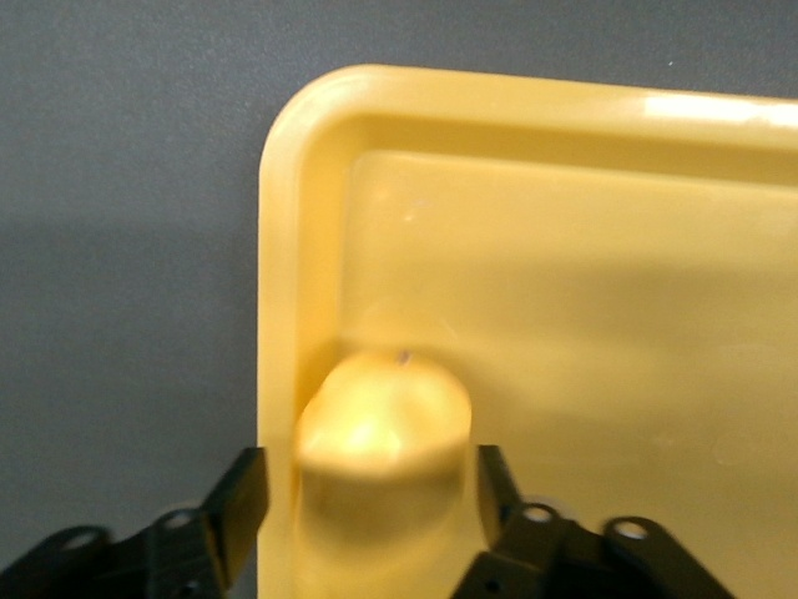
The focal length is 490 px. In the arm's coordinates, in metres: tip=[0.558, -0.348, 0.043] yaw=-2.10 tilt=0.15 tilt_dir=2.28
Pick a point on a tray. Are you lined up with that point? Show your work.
Tray: pixel (580, 243)
Going straight down, the gripper lands at: (372, 485)
Offset right in the image ≈ 0.077 m
Offset up in the image ≈ 0.078 m
Image right, in the arm's axes = (cos(yaw), sin(yaw)) = (cos(-2.10), sin(-2.10)) = (-0.505, -0.863)
Image up, in the arm's axes = (-sin(yaw), cos(yaw)) = (0.863, -0.505)
Move = offset right * image right + offset up * image up = 0.077 * (-0.505, -0.863) + 0.078 * (0.863, -0.505) = (0.028, -0.106) m
New position = tip + move = (0.558, -0.348) + (0.028, -0.106) = (0.586, -0.454) m
Length of the move = sqrt(0.028^2 + (-0.106)^2) = 0.110 m
Lined up (within 0.02 m)? 0.110 >= 0.02, so no
